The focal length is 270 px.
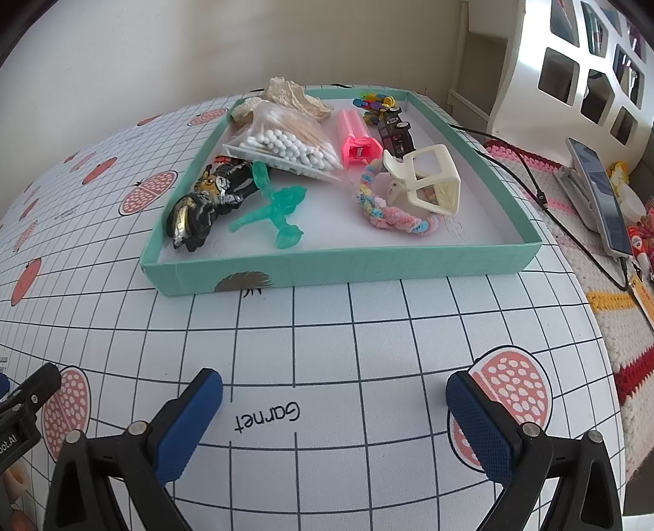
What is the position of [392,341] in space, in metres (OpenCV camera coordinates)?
(0.031, 0.036, 0.122)

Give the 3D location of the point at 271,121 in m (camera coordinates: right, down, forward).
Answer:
(-0.040, -0.105, 0.172)

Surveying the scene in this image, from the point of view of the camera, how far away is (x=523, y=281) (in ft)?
0.472

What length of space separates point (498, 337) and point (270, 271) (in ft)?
0.413

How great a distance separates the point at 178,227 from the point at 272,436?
11.8cm

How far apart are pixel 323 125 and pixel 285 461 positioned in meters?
0.307

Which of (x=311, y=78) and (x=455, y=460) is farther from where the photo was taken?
(x=311, y=78)

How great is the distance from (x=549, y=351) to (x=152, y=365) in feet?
0.737

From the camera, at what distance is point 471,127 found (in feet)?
1.315

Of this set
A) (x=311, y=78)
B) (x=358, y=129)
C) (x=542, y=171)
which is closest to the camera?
(x=358, y=129)

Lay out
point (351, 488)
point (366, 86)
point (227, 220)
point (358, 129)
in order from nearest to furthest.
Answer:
point (351, 488)
point (227, 220)
point (358, 129)
point (366, 86)

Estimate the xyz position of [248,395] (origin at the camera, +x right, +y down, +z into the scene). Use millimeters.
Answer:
(-36, 57, 106)

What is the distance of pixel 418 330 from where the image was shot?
126mm

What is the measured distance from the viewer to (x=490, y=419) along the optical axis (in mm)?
63

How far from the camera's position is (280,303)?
0.137 meters

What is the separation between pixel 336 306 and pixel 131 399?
123 mm

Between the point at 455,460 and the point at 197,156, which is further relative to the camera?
the point at 197,156

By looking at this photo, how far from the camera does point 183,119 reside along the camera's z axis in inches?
14.66

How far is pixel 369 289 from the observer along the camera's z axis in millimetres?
141

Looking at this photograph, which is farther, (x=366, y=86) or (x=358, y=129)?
(x=366, y=86)

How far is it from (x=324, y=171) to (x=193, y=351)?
0.474ft

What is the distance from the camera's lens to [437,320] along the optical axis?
0.423 feet

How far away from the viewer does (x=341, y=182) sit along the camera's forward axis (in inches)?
7.65
